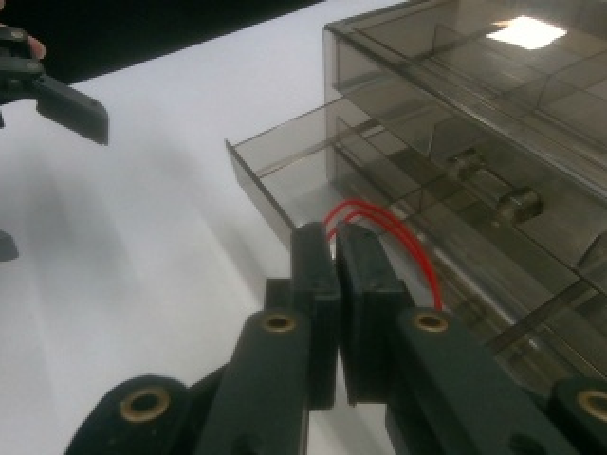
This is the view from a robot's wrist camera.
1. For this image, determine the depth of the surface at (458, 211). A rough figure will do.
0.18 meters
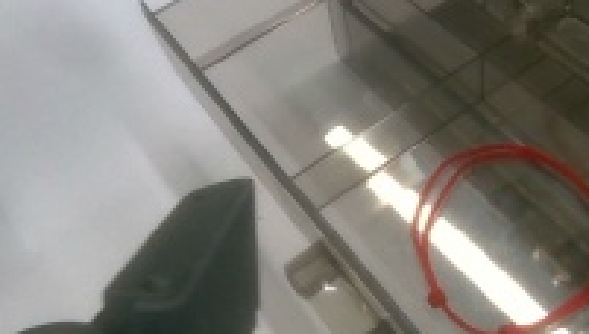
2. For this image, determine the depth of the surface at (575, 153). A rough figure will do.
0.16 meters
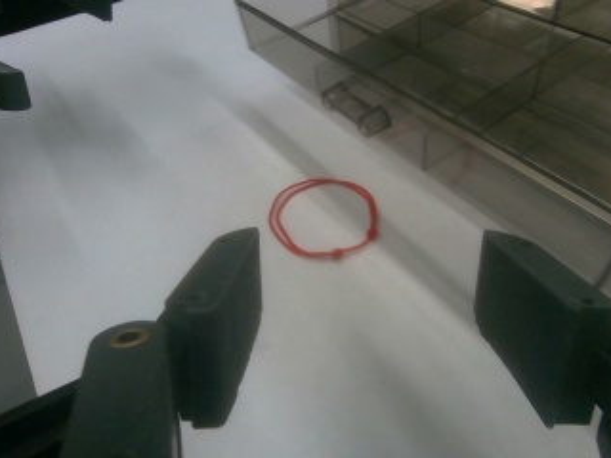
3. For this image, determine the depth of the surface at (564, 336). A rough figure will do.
0.06 meters
